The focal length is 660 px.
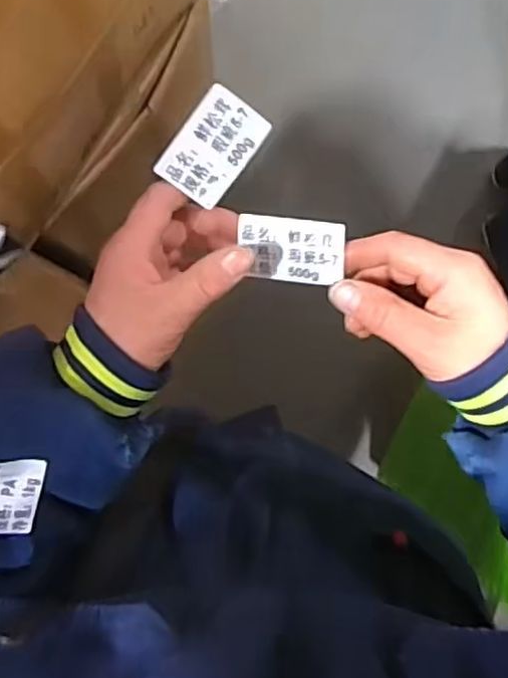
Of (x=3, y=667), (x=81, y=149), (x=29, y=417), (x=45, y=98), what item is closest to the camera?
(x=3, y=667)

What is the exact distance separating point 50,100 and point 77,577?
0.549 meters

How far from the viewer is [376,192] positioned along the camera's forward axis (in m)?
1.383

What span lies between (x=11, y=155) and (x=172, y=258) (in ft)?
1.390

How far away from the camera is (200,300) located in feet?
1.142

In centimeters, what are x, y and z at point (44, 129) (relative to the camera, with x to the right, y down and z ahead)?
(-24.5, -24.8, 76.9)

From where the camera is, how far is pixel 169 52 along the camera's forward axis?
997 millimetres

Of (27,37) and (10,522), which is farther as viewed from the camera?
(27,37)

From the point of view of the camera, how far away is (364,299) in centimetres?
35.2

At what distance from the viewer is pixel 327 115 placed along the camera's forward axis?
1.414 meters

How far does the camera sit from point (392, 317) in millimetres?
342

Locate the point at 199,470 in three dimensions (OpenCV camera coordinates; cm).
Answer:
(-3.8, 9.1, 49.5)

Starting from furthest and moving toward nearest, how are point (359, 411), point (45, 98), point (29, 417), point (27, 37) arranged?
point (359, 411), point (45, 98), point (27, 37), point (29, 417)

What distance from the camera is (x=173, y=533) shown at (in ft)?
1.400

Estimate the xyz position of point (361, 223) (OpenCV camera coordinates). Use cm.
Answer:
(23.1, -24.9, 139.3)

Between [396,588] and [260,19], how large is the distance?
4.836ft

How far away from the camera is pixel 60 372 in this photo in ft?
1.156

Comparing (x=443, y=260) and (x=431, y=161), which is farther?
(x=431, y=161)

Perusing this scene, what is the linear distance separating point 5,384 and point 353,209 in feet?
3.732

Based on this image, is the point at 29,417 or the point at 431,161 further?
the point at 431,161

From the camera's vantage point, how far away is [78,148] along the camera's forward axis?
0.909 metres

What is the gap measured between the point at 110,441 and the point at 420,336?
166 mm

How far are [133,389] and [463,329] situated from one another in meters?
0.176
